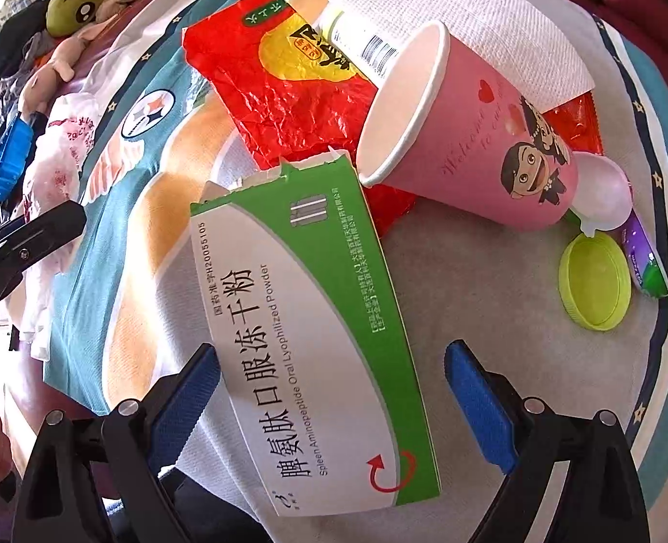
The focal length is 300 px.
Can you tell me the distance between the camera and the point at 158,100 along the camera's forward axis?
20.5cm

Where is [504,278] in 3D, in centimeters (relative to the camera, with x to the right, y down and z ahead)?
(8.8, 0.4, 13.5)

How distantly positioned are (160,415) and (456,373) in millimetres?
101

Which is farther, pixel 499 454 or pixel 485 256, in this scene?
pixel 485 256

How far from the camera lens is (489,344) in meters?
0.131

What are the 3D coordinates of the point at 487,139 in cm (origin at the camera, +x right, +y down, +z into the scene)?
(4.9, -4.2, 7.9)

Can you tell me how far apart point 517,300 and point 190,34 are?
0.859 feet

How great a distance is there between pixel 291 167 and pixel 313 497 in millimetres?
141

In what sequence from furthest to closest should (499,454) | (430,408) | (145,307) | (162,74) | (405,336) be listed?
1. (162,74)
2. (145,307)
3. (430,408)
4. (405,336)
5. (499,454)

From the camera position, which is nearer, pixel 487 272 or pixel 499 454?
pixel 499 454

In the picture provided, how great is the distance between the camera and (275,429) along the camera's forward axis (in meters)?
0.104

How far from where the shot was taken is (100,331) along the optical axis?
6.52 inches

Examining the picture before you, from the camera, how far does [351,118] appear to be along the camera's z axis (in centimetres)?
14.4

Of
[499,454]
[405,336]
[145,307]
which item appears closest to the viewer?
[499,454]

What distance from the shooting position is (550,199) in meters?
0.097

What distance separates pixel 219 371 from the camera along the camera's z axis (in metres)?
0.108

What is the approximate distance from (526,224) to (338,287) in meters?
0.088

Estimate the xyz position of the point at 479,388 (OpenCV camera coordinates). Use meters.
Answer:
(0.046, 0.037, 0.082)

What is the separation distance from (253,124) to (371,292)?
0.391 ft

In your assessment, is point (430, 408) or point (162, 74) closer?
point (430, 408)

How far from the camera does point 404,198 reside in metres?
0.141

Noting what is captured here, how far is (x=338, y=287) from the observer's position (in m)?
0.107

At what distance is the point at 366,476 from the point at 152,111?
0.999 ft
